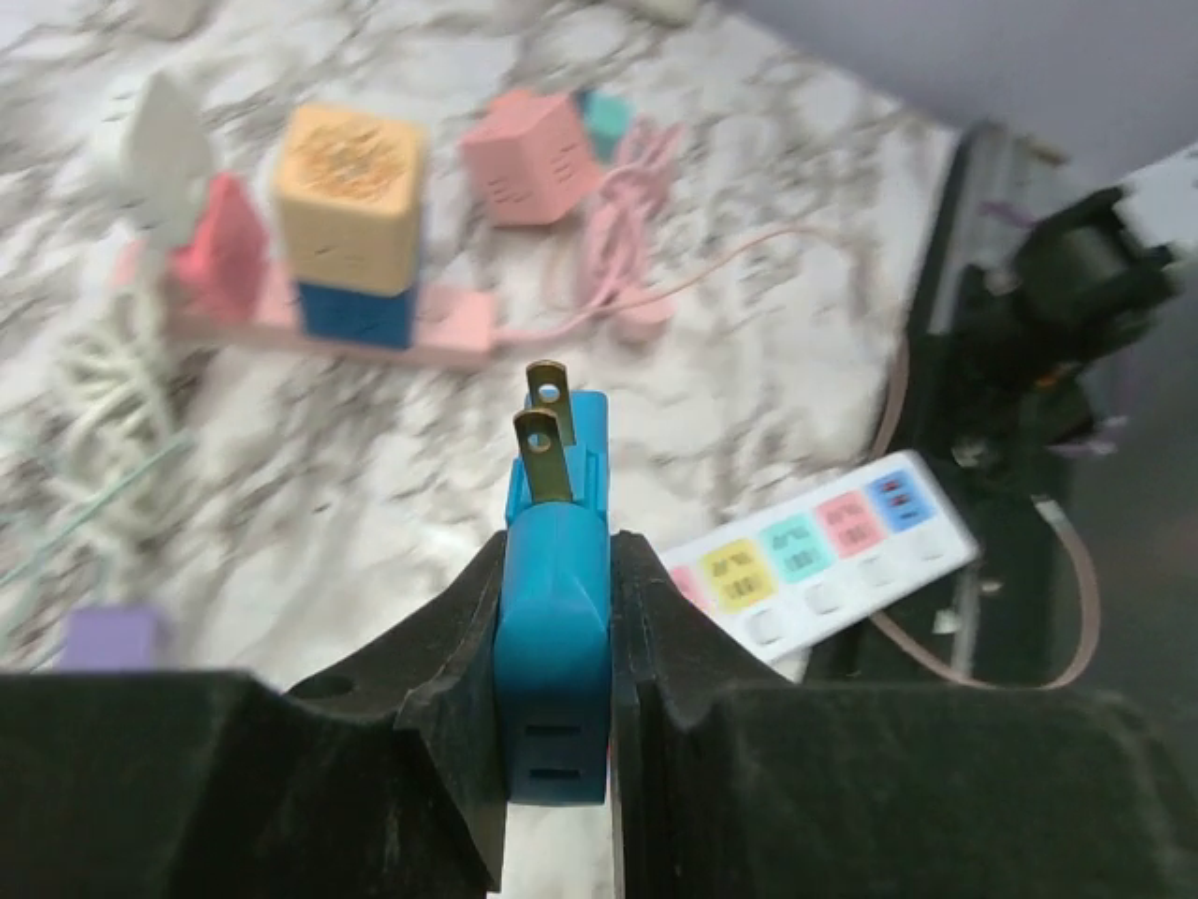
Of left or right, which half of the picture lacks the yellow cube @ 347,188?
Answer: Right.
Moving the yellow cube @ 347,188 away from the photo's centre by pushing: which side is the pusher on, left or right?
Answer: Right.
